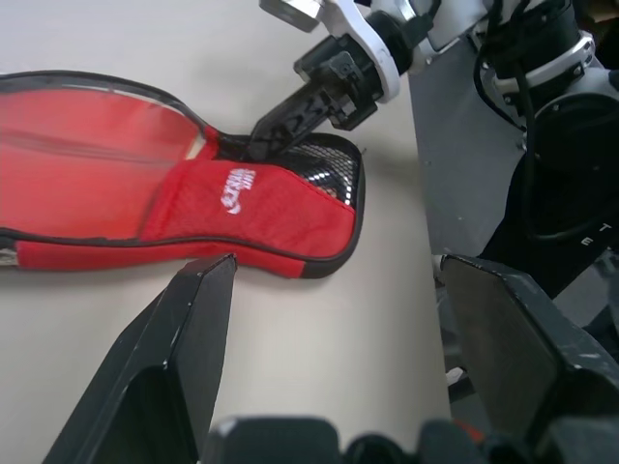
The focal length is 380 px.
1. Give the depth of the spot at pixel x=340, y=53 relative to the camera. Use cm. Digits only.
23.0
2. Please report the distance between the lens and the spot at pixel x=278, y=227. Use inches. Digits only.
9.1
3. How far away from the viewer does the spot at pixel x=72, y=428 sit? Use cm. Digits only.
5.5
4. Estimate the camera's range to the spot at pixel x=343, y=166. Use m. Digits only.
0.281
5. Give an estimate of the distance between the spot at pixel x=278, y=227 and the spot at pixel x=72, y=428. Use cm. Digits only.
18.0
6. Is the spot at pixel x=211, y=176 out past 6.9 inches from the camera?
yes
